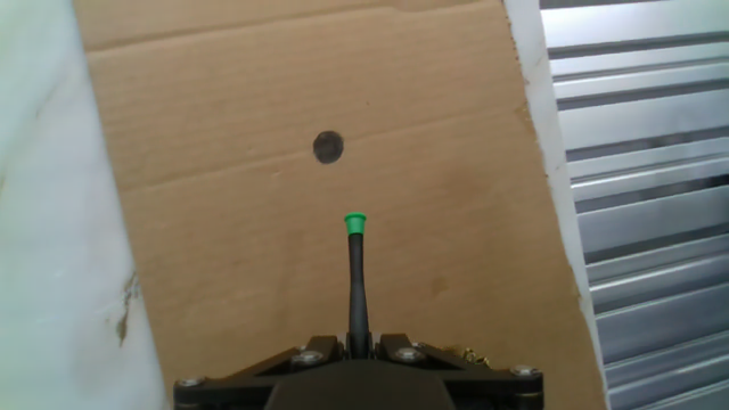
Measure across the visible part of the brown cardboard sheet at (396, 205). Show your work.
True size ≈ 29.7 cm
Edges: (123, 205), (553, 205)
Size in the image = 553 - 123 = 430 px
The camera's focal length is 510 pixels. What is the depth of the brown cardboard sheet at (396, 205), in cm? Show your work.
Depth = focal length × true size / size in the image = 510 × 29.7 / 430 = 35.2 cm
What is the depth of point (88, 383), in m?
0.313
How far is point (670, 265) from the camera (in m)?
0.417
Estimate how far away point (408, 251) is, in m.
0.356
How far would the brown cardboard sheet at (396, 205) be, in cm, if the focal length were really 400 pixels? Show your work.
Depth = focal length × true size / size in the image = 400 × 29.7 / 430 = 27.6 cm
